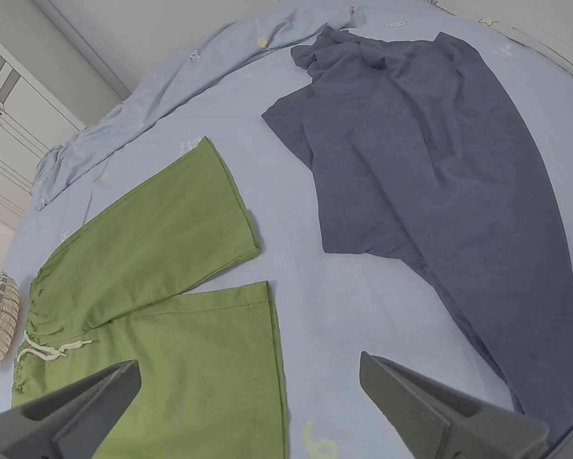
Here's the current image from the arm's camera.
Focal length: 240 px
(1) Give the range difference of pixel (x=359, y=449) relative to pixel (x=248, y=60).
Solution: -0.41 metres
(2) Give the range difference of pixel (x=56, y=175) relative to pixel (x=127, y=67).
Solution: -0.49 metres
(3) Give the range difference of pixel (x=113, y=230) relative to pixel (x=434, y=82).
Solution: 0.05 metres
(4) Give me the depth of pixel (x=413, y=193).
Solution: 0.20 metres
